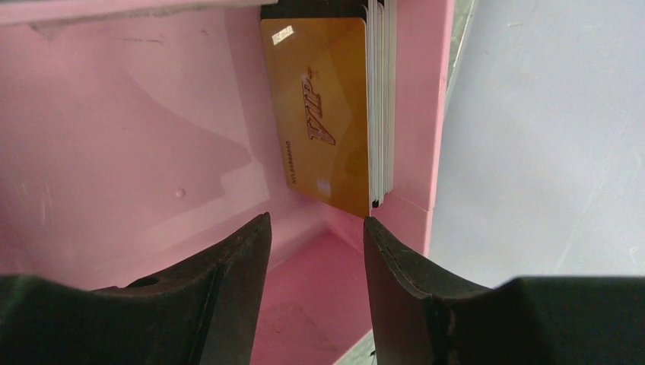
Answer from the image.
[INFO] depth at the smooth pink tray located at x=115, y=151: 12 cm
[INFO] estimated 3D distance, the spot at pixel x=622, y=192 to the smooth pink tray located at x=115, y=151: 31 cm
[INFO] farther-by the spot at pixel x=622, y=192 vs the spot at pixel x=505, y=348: 20 cm
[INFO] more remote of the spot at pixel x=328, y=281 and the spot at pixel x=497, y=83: The spot at pixel x=497, y=83
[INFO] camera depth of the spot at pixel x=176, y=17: 12 cm
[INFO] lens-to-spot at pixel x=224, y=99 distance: 15 cm
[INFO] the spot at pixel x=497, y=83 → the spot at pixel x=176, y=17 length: 27 cm
